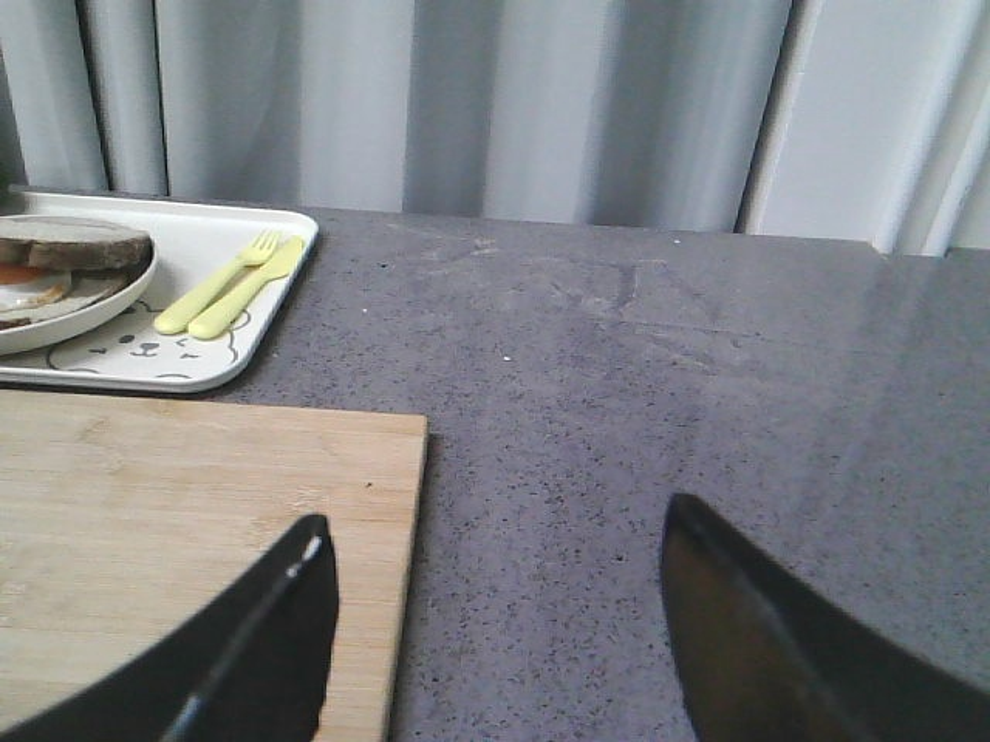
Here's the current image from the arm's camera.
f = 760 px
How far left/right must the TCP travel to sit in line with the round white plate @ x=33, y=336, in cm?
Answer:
Left: 28.1 cm
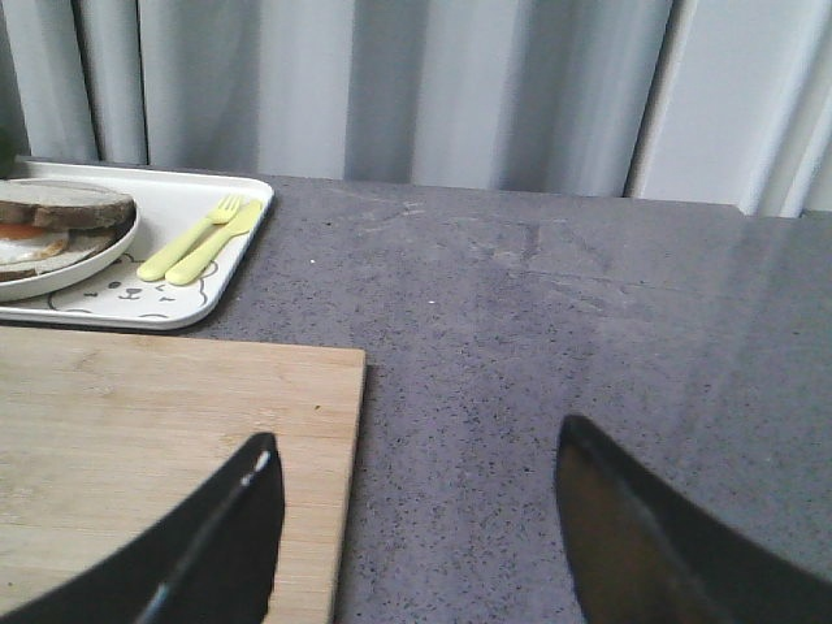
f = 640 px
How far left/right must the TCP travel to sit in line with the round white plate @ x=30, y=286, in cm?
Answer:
Left: 28.1 cm
